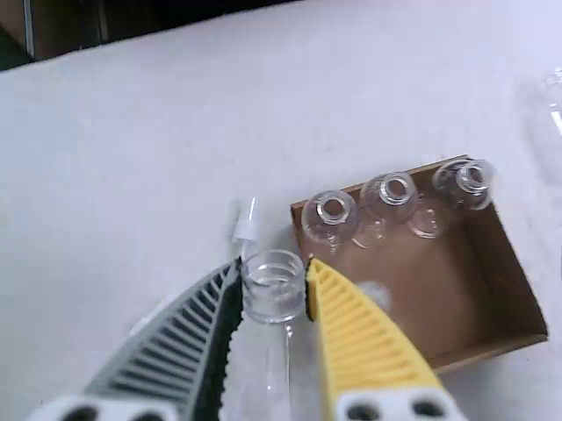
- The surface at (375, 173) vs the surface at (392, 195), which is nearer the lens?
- Comparing how far the surface at (375, 173) and the surface at (392, 195) are from the camera, the nearer is the surface at (392, 195).
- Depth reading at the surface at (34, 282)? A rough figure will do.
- Along the camera's viewing axis, the surface at (34, 282) is 38 cm out.
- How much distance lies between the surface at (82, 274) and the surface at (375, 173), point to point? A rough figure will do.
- The surface at (82, 274) and the surface at (375, 173) sit about 30 cm from each other.
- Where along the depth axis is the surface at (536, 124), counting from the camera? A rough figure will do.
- Along the camera's viewing axis, the surface at (536, 124) is 38 cm out.
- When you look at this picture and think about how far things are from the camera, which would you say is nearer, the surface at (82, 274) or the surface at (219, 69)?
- Of the surface at (82, 274) and the surface at (219, 69), the lower depth value goes to the surface at (82, 274).
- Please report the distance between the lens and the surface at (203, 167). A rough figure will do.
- Relative to the camera, the surface at (203, 167) sits at a depth of 40 cm.
